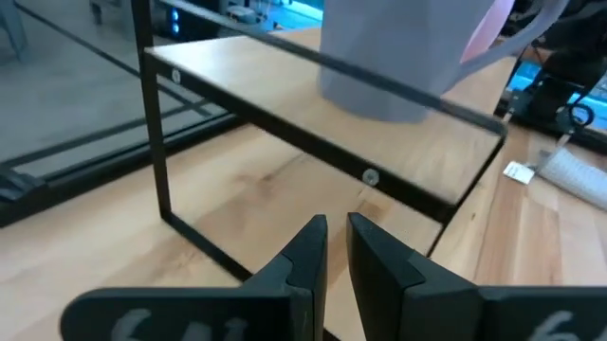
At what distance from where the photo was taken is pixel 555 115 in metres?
0.631

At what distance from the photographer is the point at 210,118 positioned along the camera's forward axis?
397 mm

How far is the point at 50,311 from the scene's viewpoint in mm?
200

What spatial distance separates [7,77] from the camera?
2087 millimetres

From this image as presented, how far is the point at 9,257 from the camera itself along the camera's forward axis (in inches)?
8.78

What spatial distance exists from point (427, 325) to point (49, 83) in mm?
2830

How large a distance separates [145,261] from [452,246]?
300 mm

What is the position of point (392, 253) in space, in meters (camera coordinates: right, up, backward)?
(0.020, -0.019, -0.073)

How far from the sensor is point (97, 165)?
29.3 cm

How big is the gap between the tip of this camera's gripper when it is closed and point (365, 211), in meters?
0.239

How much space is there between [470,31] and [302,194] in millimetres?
231

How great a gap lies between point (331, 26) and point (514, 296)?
0.157m

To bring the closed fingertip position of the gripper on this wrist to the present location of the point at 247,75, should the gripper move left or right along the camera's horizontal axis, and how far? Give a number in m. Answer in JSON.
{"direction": "left", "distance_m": 0.047}

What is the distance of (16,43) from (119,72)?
2.618 ft

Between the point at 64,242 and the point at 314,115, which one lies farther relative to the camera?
the point at 64,242

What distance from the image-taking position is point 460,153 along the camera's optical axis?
0.523 feet

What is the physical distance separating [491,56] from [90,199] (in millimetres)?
333

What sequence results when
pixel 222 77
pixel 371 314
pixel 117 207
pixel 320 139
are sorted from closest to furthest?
pixel 371 314 → pixel 320 139 → pixel 222 77 → pixel 117 207

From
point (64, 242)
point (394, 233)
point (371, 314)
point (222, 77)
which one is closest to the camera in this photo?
point (371, 314)

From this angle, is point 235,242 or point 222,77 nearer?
point 222,77

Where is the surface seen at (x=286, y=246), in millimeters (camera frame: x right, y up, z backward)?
(-5, -19, -78)

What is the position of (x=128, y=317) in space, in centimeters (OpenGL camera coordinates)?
(-2.1, -1.7, -3.6)

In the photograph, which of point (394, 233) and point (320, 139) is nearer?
point (320, 139)

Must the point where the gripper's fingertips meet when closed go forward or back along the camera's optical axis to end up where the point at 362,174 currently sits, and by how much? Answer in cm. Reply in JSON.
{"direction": "forward", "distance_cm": 3.2}

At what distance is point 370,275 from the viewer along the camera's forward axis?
0.077 meters

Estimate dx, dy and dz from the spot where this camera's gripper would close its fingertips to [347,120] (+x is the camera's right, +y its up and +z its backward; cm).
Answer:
(1.2, 4.7, -5.5)

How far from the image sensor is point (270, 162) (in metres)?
0.380
